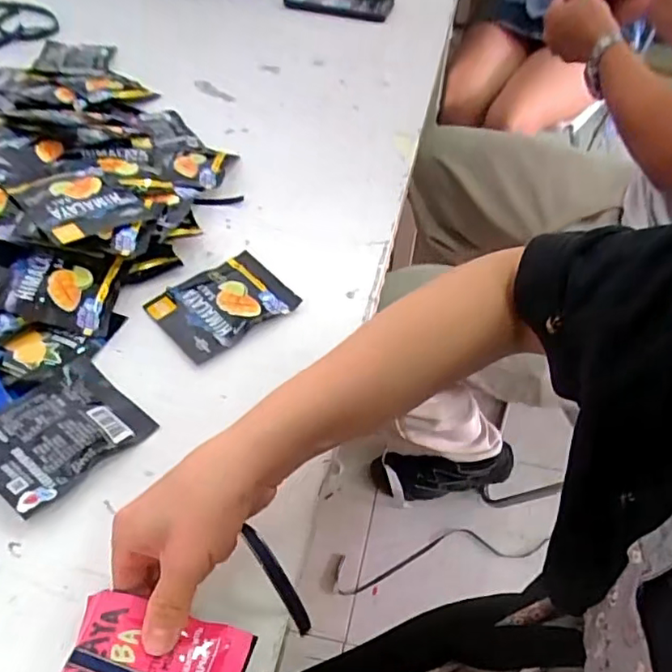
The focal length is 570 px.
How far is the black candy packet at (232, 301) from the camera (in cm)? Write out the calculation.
Edge pixels: (168, 336), (274, 275)
Real size ≈ 10.4 cm
Apparent size = √((274 − 168)² + (336 − 275)²) = 122 px
Distance from the camera = focal length × real size / apparent size = 570 × 10.4 / 122 = 48.6 cm
